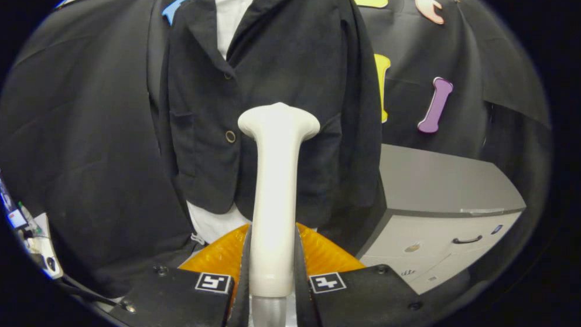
Can you tell if pixel (160, 231) is more than 200 cm away from the camera?
A: No
B: Yes
Answer:
A
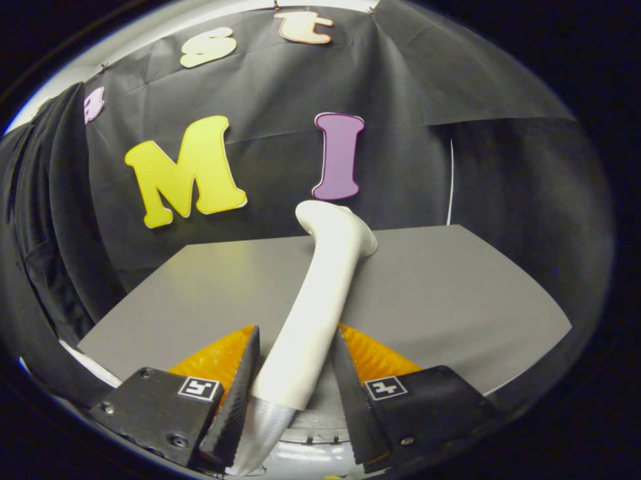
Can you tell if pixel (415, 288) is more than 30 cm away from the camera?
A: No
B: Yes
Answer:
A
